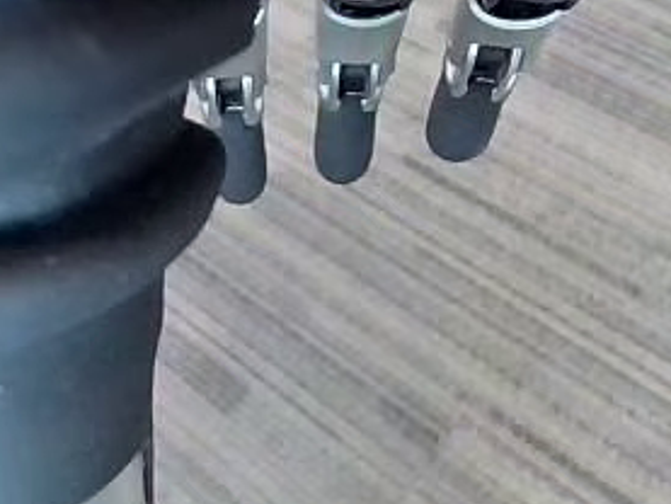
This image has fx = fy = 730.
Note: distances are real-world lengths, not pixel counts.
range the point at (x=565, y=129) to the point at (x=449, y=199): 10.4 cm
the point at (x=449, y=199) camera distance: 57.1 cm
range to the point at (x=645, y=362): 52.3 cm
the point at (x=650, y=132) depth from viewpoint: 57.0 cm
dist the point at (x=650, y=132) to the point at (x=572, y=362): 18.6 cm
the point at (x=451, y=316) depth: 54.5 cm
the point at (x=565, y=129) depth from viewpoint: 57.7 cm
range to the point at (x=572, y=362): 52.8 cm
